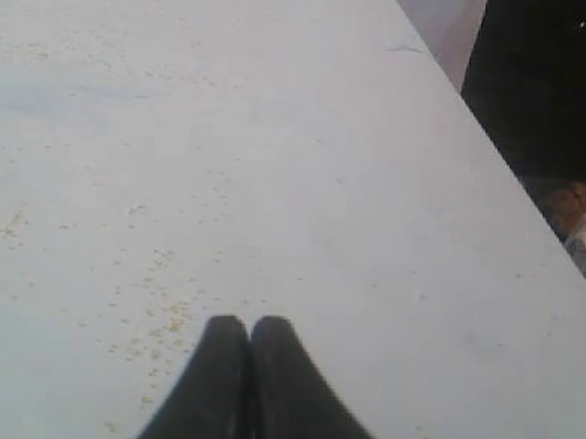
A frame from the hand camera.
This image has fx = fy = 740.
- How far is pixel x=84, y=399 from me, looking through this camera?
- 299 mm
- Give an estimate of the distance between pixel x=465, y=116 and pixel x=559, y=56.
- 2249 mm
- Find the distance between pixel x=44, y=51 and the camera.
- 506 mm
